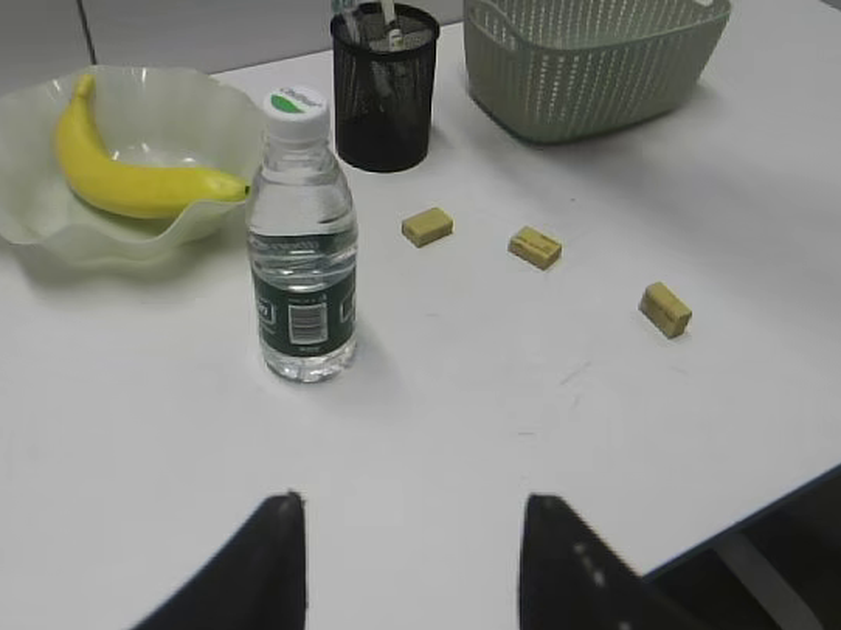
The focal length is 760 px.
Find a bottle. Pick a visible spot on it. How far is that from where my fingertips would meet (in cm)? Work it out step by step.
Where the fingertips would meet: at (412, 568), depth: about 12.0 cm
Bottle: at (298, 210), depth: about 36.0 cm
Forward = object depth - fingertip depth = 36.0 - 12.0 = 24.0 cm
Right of the fingertips: about -4.8 cm
Down from the fingertips: about -9.8 cm
Total distance = sqrt(forward^2 + right^2 + down^2) = sqrt(24.0^2 + (-4.8)^2 + (-9.8)^2) = 26.4 cm
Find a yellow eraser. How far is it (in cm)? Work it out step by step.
Position in the image: (661, 306)
Edges: (645, 290), (683, 328)
Span in pixels = sqrt((683 - 645)^2 + (328 - 290)^2) = 54 px
Actual span: about 3.4 cm
Depth = focal length * actual span / span in pixels = 760 * 3.4 / 54 = 47.9 cm
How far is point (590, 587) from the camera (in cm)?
8.8
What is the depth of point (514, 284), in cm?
51.8
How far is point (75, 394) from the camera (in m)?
0.44
